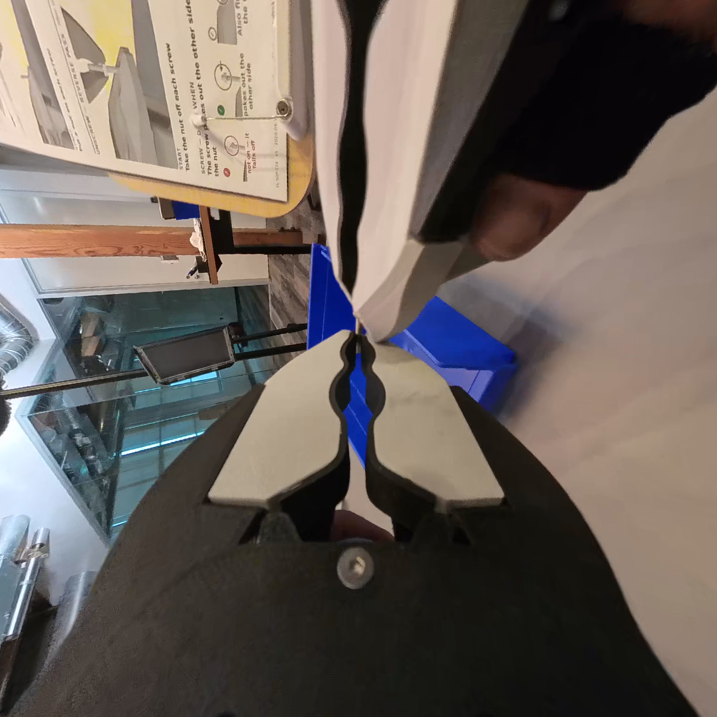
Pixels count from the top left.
depth to the point at (9, 434) (millimetres) = 2503
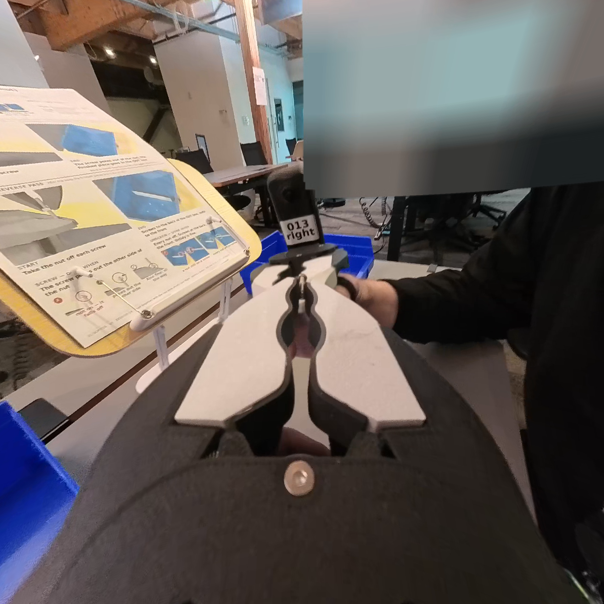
depth to the black sleeve at (457, 304) (millimetres) = 387
